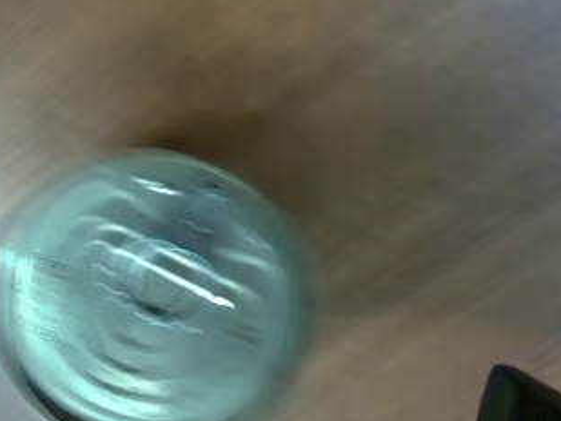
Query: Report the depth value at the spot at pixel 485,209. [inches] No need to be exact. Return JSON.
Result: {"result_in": 7}
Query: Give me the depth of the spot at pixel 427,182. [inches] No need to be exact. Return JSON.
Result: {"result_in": 7}
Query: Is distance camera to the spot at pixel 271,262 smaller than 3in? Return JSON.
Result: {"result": false}
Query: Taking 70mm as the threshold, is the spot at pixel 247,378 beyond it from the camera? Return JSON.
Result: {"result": true}
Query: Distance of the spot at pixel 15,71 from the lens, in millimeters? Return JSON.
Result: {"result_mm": 152}
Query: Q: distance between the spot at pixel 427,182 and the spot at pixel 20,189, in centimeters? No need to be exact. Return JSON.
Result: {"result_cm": 12}
